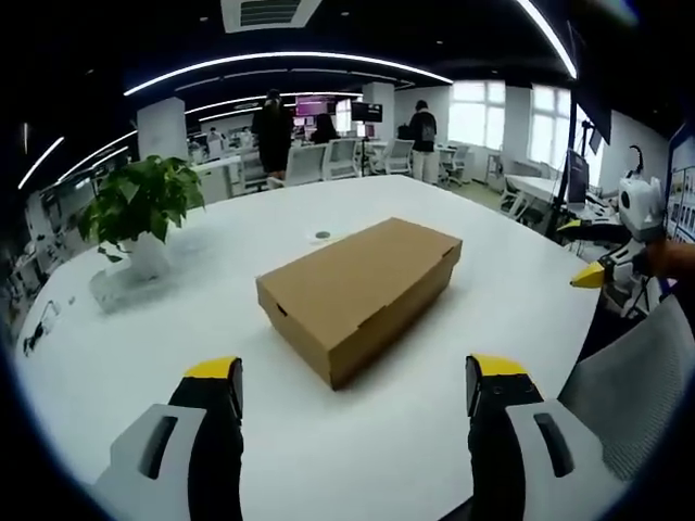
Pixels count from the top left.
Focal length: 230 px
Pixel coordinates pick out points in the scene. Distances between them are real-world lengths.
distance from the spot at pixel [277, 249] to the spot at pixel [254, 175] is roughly 2711 millimetres
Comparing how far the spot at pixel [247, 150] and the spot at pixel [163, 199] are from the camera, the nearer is the spot at pixel [163, 199].
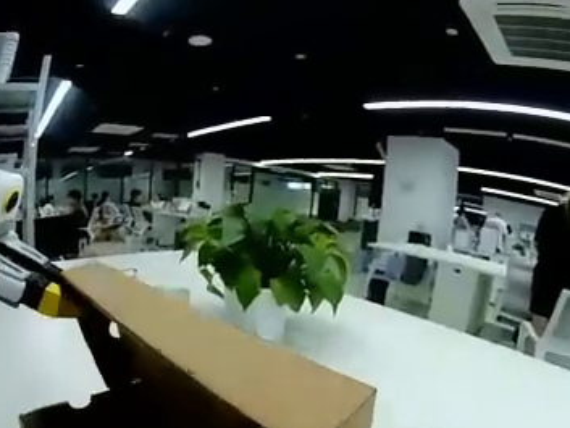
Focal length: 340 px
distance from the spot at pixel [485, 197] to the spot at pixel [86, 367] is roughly 6866 millimetres
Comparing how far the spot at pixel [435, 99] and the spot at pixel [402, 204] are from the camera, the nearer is the spot at pixel [435, 99].
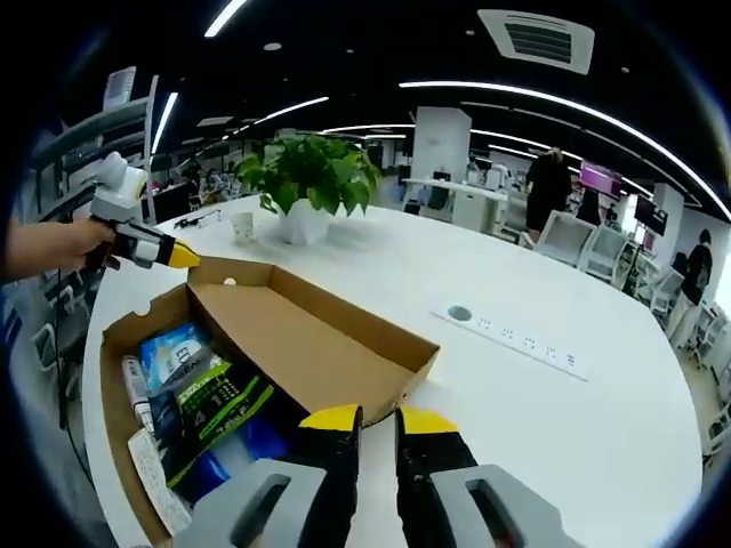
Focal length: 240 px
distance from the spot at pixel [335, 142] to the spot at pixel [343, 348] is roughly 491 millimetres
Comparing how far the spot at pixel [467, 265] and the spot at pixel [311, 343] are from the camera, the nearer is the spot at pixel [311, 343].
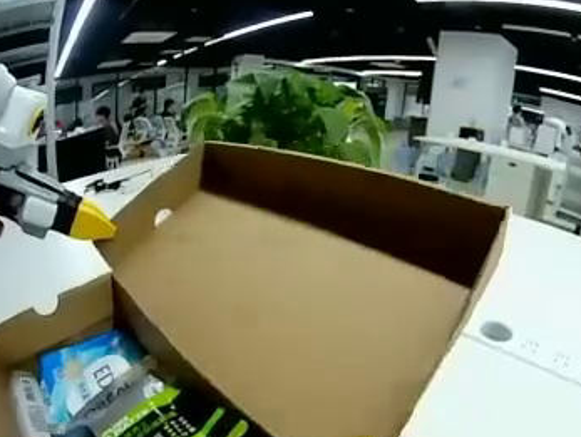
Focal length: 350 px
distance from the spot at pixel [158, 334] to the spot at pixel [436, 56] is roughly 6167 millimetres
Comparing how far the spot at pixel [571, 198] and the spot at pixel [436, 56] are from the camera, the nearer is the spot at pixel [571, 198].
